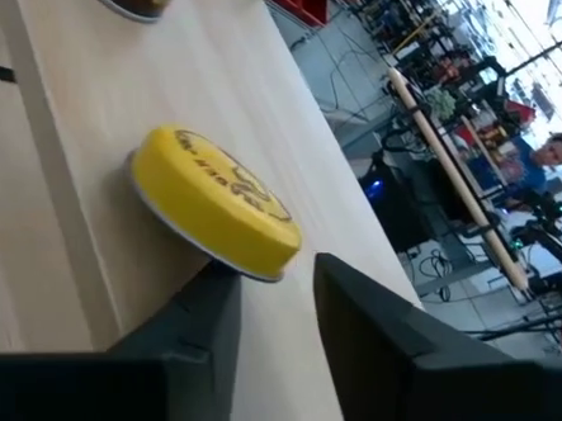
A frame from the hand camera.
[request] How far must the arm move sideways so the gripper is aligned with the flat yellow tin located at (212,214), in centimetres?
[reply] It comes to 1.7 centimetres to the left.
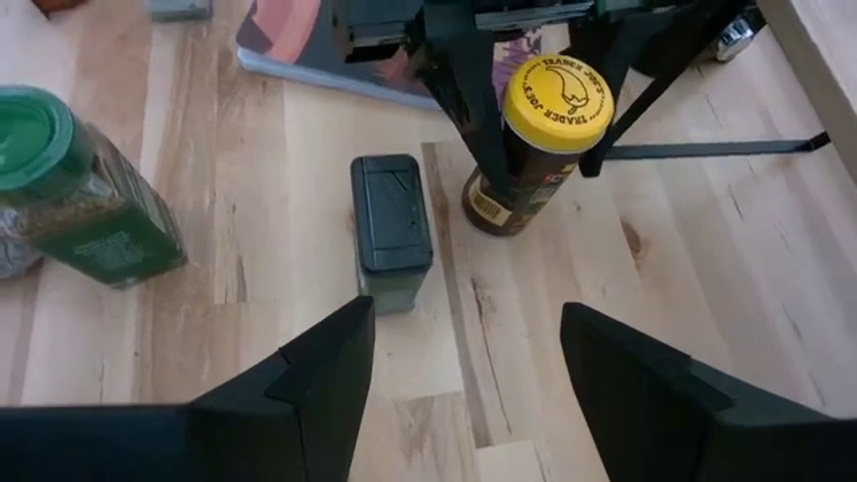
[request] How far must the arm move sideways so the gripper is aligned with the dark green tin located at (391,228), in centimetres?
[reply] It comes to 2.8 centimetres to the left.
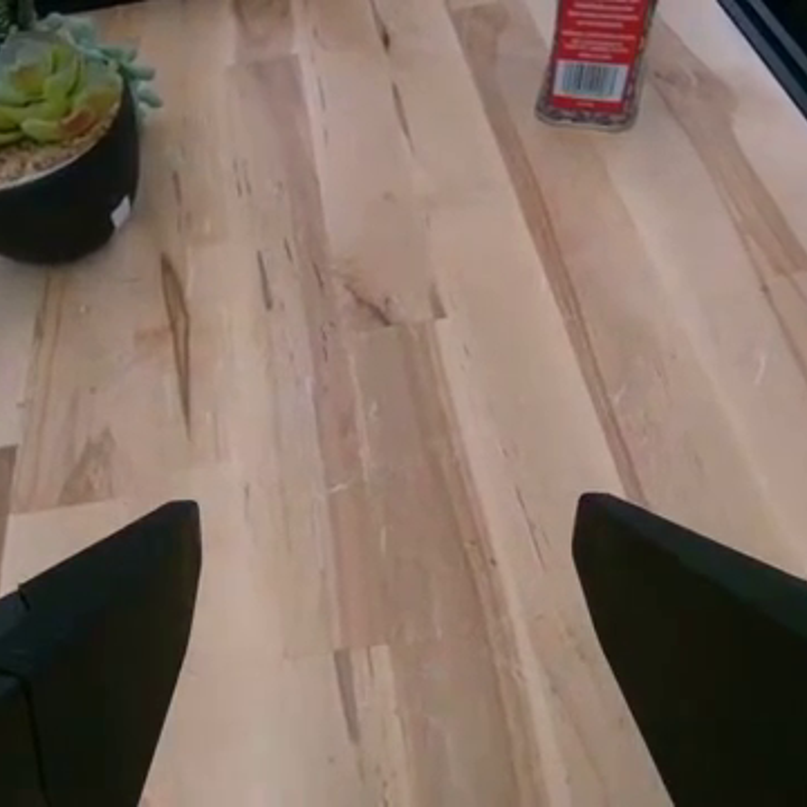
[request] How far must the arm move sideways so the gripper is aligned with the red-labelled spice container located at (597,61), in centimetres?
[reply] It comes to 11.0 centimetres to the right.
